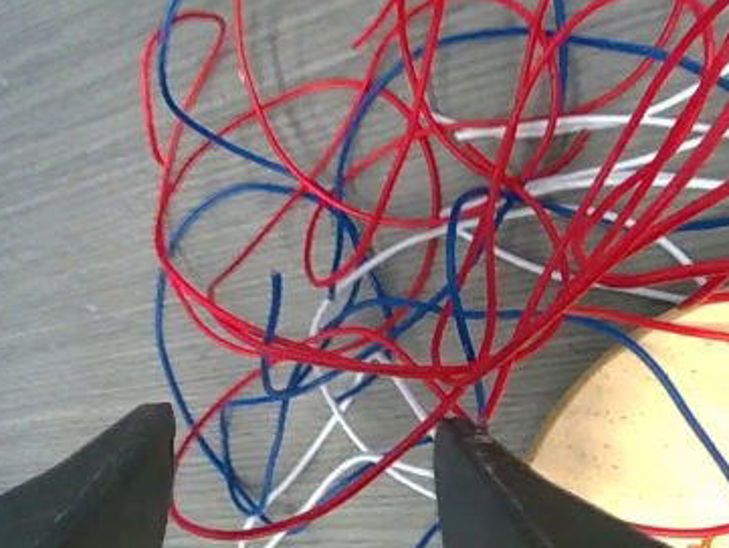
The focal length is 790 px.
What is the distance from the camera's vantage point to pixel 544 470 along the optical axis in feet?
0.583

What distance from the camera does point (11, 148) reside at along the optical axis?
262 millimetres

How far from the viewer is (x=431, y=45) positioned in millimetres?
184

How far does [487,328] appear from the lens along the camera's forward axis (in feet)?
0.635

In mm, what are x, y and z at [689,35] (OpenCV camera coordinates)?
(63, -46, 160)

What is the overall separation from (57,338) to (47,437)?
3.6 cm

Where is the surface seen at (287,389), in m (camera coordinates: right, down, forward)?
(-0.022, 0.033, 0.225)

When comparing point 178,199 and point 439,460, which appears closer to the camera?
point 439,460

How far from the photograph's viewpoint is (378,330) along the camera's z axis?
0.699 feet

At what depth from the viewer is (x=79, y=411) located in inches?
10.22

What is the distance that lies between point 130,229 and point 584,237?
0.138 metres

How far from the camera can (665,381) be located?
6.53 inches

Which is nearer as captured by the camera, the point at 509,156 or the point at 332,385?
the point at 509,156

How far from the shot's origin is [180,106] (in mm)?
236

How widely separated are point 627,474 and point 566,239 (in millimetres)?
55

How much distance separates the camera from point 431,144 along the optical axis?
8.25 inches

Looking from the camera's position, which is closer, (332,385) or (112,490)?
(112,490)

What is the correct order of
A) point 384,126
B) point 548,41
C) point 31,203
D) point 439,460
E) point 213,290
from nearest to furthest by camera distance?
point 439,460, point 548,41, point 384,126, point 213,290, point 31,203

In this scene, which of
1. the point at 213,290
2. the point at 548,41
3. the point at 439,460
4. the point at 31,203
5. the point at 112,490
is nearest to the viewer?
the point at 112,490

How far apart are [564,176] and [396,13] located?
0.202 feet

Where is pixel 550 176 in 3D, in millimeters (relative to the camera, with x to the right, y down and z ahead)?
(45, -23, 196)

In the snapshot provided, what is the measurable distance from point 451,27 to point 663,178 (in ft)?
0.211

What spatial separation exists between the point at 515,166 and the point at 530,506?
0.395 ft
